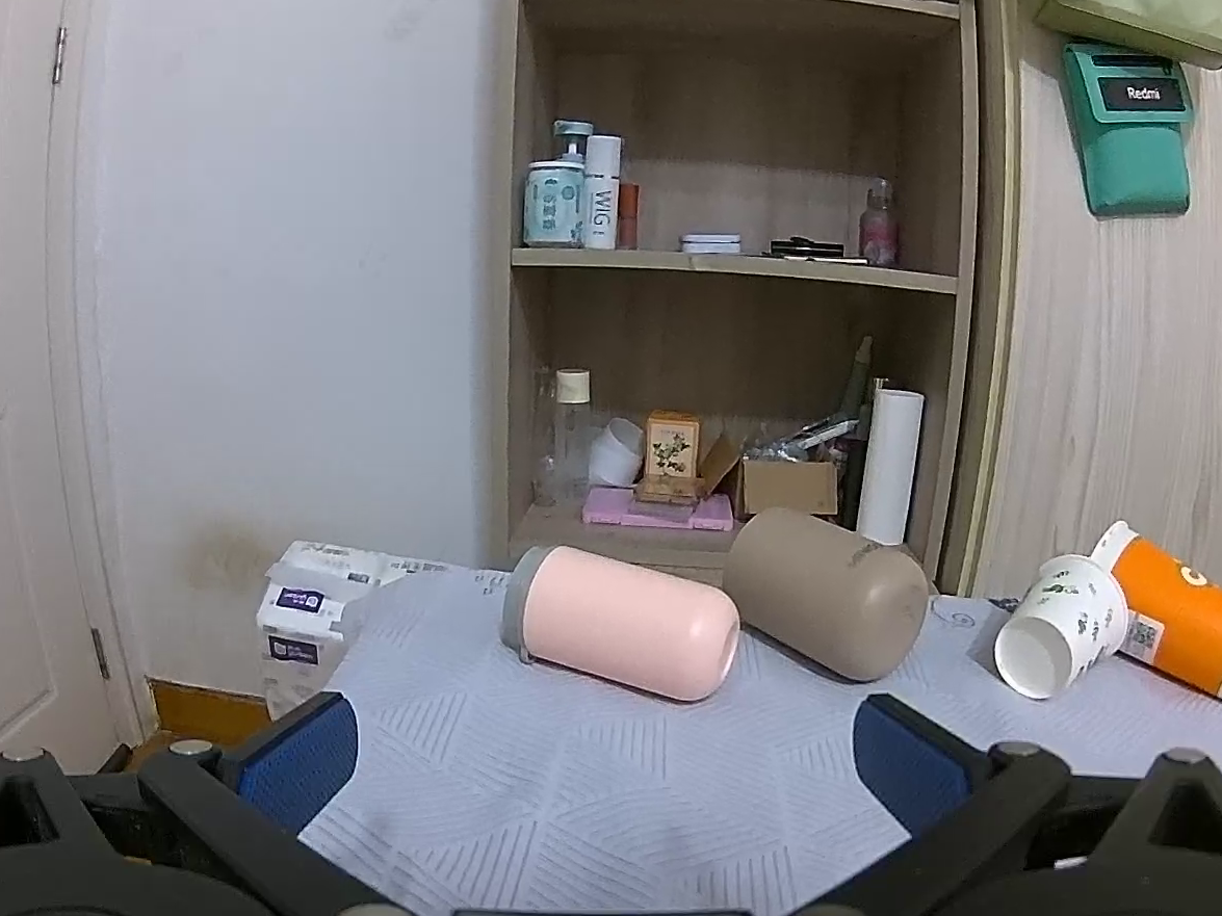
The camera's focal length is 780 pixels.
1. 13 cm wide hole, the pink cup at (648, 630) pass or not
Yep.
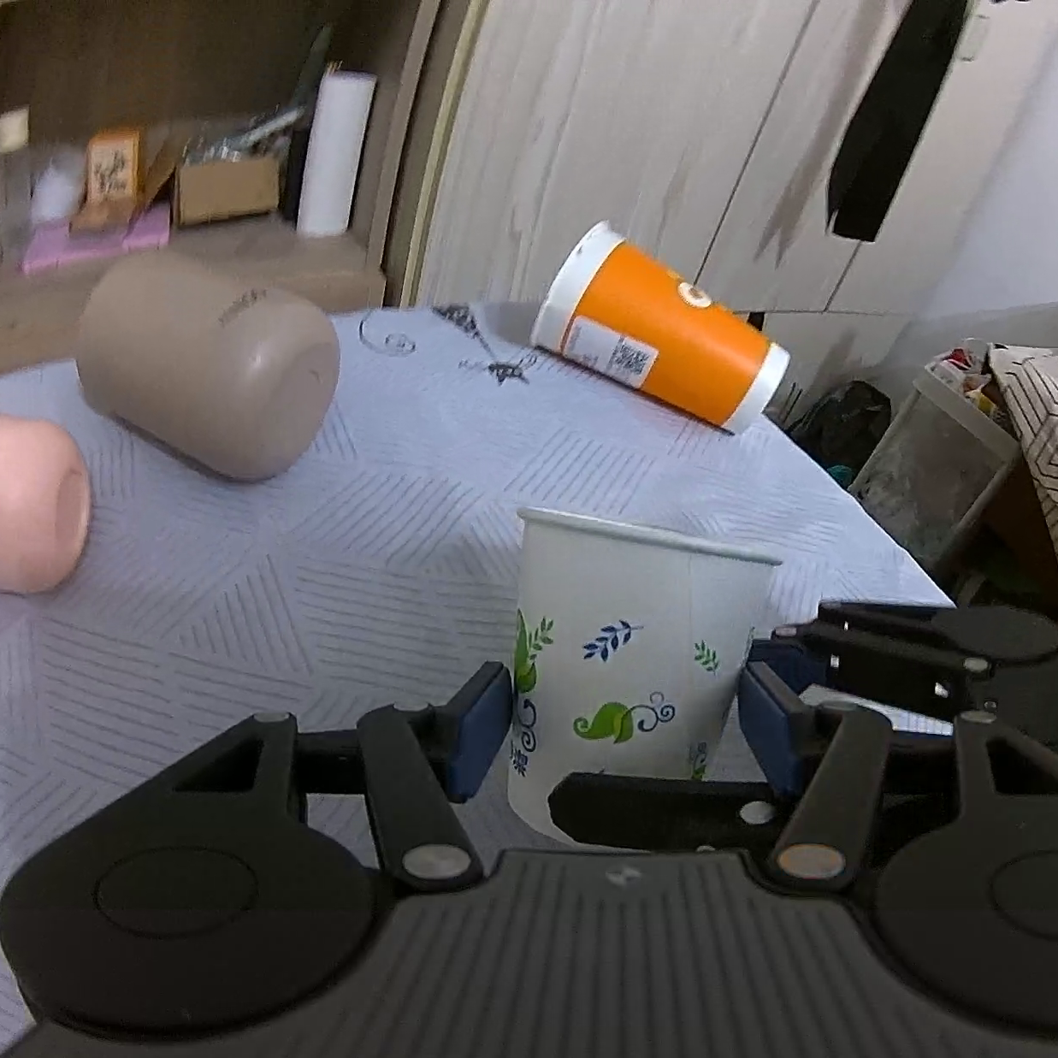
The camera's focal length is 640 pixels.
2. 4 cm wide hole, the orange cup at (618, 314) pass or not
Nope.
